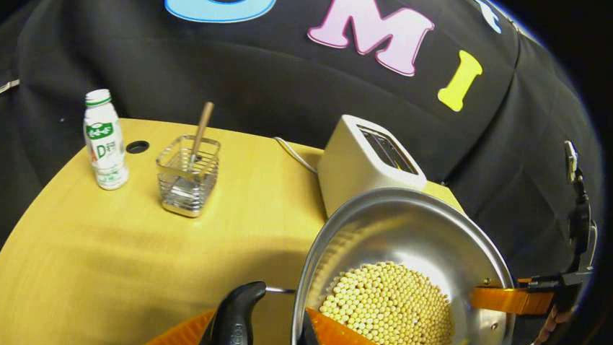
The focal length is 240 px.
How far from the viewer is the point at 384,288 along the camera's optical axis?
19.6cm

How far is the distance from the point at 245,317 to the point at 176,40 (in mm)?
707

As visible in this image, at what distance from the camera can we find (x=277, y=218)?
39.8cm

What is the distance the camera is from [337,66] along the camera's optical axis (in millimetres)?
629

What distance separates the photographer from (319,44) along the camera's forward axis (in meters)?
0.574

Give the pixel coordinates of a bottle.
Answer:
[105,139]

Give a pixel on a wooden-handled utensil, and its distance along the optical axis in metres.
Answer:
[200,131], 0.356 metres

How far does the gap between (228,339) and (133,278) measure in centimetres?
23.1

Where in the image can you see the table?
(86, 267)

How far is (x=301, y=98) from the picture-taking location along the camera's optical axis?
2.256 feet

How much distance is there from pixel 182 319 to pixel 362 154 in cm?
36.6

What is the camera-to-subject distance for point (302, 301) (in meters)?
0.106

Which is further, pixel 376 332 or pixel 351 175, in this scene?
pixel 351 175

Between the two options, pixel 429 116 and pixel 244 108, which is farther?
pixel 429 116

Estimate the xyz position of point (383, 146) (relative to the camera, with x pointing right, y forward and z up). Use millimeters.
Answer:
(157, 456, 62)

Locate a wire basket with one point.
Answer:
[188,175]

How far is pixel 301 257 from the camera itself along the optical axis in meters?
0.343

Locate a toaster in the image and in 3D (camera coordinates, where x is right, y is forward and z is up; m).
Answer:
[368,162], at (0.095, 0.351, 0.019)

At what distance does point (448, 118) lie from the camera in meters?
0.793

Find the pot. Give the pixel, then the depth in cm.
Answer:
(433,231), 23.4 cm

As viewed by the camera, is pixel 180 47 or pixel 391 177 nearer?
pixel 391 177

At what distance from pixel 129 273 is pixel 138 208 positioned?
0.440 feet

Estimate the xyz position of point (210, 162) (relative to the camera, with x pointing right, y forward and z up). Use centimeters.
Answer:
(-14.8, 34.3, 2.2)
